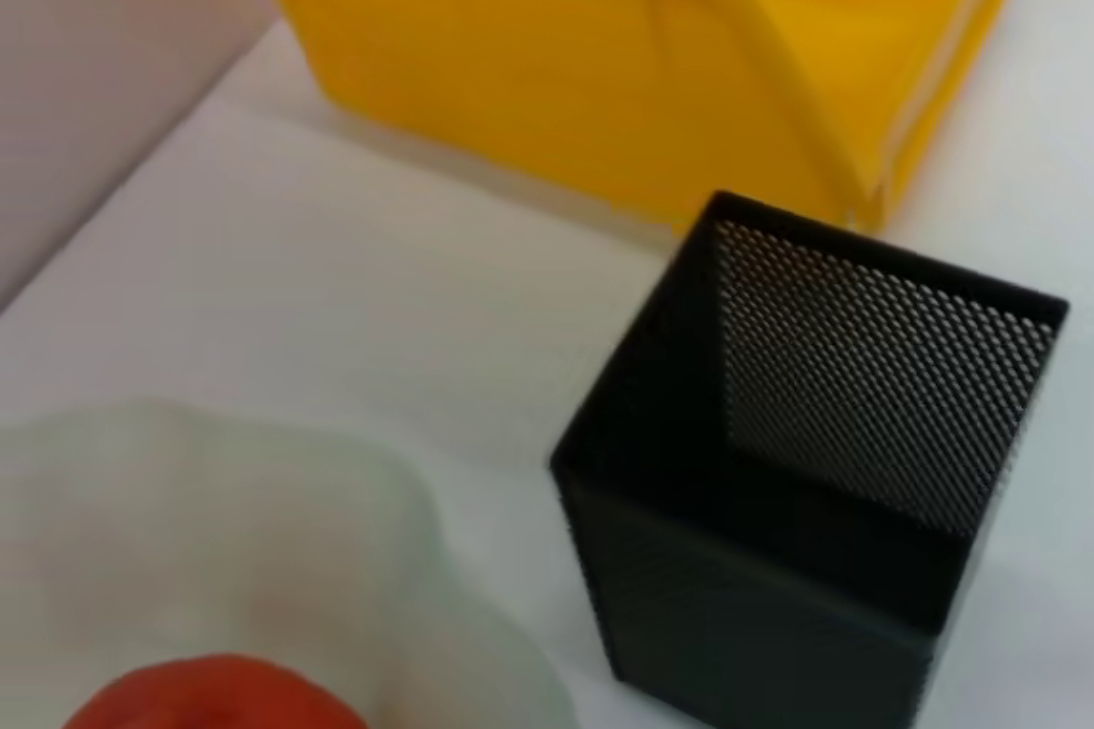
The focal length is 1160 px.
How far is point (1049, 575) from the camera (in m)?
0.288
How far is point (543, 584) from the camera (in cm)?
30.4
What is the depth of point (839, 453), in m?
0.288
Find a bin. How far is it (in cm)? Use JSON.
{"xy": [632, 29], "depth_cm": 29.1}
